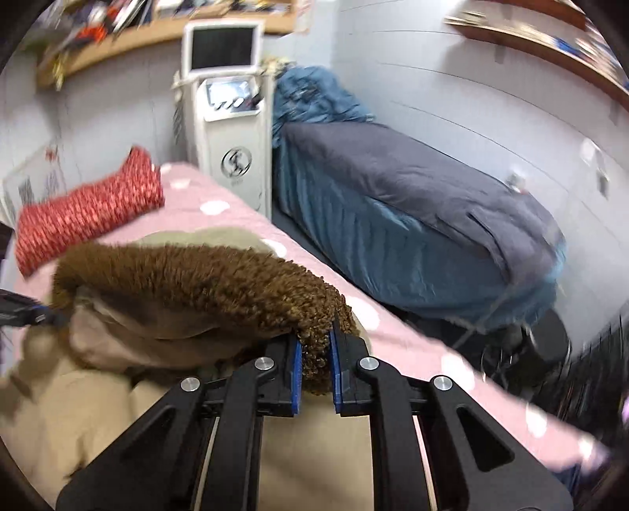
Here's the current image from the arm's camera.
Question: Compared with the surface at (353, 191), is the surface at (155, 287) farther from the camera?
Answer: No

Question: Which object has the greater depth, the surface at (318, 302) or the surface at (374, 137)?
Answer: The surface at (374, 137)

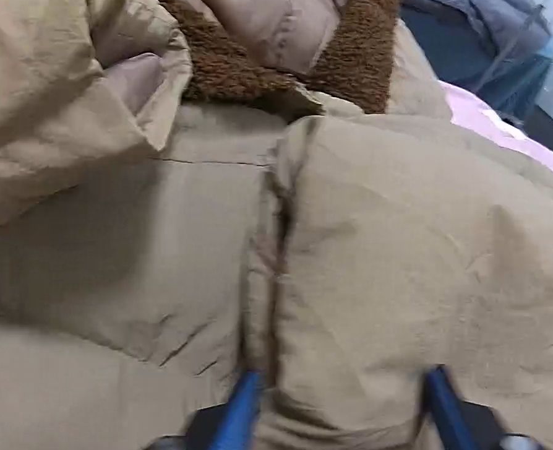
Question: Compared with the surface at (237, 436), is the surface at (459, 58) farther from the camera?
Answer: Yes

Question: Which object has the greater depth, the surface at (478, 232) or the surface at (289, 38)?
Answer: The surface at (289, 38)

